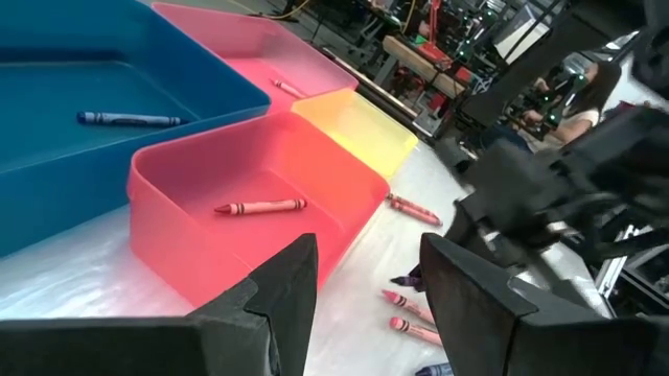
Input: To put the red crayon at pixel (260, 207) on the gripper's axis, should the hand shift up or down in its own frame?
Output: down
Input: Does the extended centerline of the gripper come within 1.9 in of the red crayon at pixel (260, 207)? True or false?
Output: false
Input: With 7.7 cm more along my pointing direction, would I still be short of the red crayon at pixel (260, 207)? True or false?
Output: true
